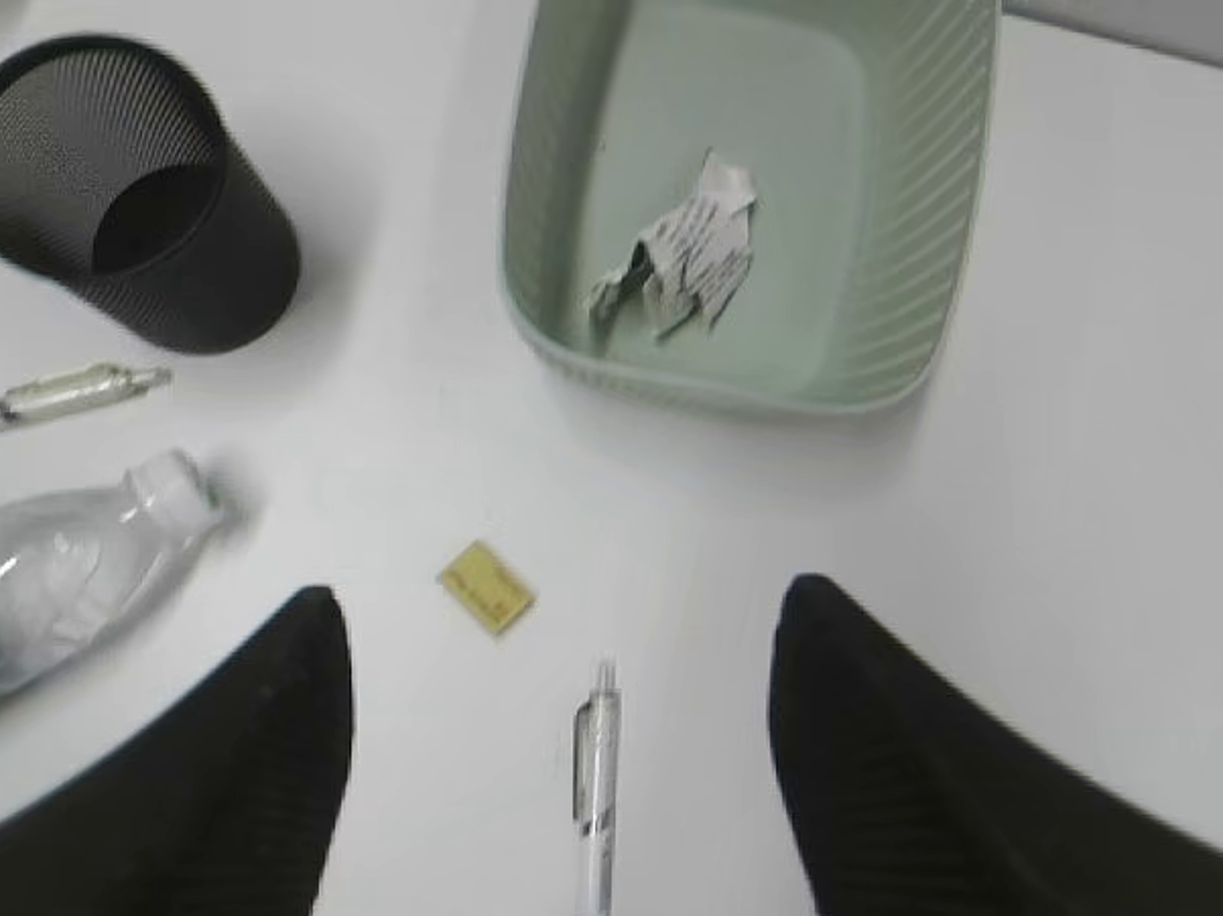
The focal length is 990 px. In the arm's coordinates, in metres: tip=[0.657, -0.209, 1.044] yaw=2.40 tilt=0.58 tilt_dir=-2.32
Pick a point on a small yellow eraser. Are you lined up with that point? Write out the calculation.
Small yellow eraser: at (488, 590)
Where the gripper would land: (548, 618)
Gap right in the picture ≈ -0.022 m
Gap up in the picture ≈ 0.011 m
Picture right, in the arm's axes = (cos(yaw), sin(yaw)) = (cos(2.40), sin(2.40)) = (-0.737, 0.675)
Picture up, in the arm's axes = (-sin(yaw), cos(yaw)) = (-0.675, -0.737)
Move = gap right × picture right + gap up × picture up = -0.022 × (-0.737, 0.675) + 0.011 × (-0.675, -0.737) = (0.009, -0.023) m
Goal = tip + move = (0.657, -0.209) + (0.009, -0.023) = (0.666, -0.232) m
Length of the move = √(0.009² + (-0.023)²) = 0.025 m
Lined up (within 0.02 m)? 0.025 ≥ 0.02, so no
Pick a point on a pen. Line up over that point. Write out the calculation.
Pen: at (598, 720)
Where the gripper would land: (548, 618)
Gap right in the picture ≈ 0.019 m
Gap up in the picture ≈ -0.037 m
Picture right, in the arm's axes = (cos(yaw), sin(yaw)) = (cos(2.40), sin(2.40)) = (-0.737, 0.675)
Picture up, in the arm's axes = (-sin(yaw), cos(yaw)) = (-0.675, -0.737)
Move = gap right × picture right + gap up × picture up = 0.019 × (-0.737, 0.675) + (-0.037) × (-0.675, -0.737) = (0.011, 0.040) m
Goal = tip + move = (0.657, -0.209) + (0.011, 0.040) = (0.668, -0.169) m
Length of the move = √(0.011² + 0.040²) = 0.041 m
Lined up before moving (within 0.02 m)? 0.041 ≥ 0.02, so no
